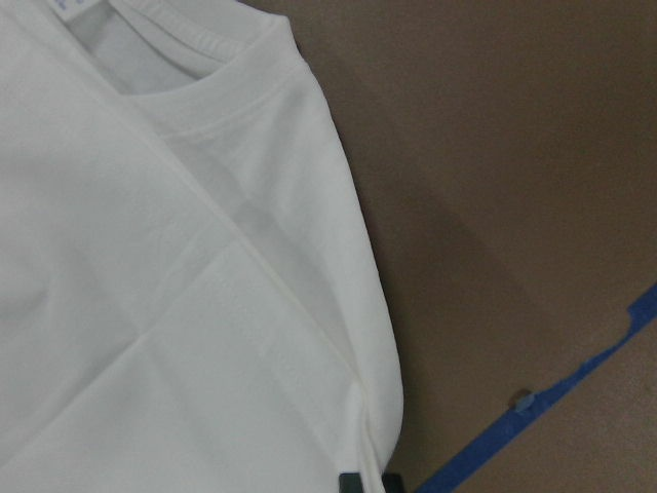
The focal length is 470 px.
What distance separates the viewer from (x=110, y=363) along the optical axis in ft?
0.686

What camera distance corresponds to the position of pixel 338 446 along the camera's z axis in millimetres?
177

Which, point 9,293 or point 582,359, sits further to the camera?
point 9,293

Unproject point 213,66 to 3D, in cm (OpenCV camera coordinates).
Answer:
(-5.1, -7.8, 20.8)

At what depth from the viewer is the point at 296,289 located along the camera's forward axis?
197 mm

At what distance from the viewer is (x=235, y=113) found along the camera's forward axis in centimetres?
20.8

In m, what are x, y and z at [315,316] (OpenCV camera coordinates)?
(-0.006, 0.029, 0.192)

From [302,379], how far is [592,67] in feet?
0.575

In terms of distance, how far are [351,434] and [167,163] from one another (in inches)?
5.36

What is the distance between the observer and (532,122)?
0.652 ft

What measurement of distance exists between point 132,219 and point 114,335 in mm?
52

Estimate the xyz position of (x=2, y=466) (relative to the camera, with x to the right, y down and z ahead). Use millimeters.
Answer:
(-147, 100, 212)

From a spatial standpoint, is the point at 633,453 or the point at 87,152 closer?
the point at 633,453

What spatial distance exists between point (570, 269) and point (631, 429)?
69 mm

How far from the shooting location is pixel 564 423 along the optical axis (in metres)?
0.194

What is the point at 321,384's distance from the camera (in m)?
0.184

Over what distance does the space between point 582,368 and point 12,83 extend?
0.279 meters

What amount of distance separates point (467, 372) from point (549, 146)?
0.329 feet

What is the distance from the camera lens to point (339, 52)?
20.7 centimetres

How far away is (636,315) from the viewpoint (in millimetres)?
192
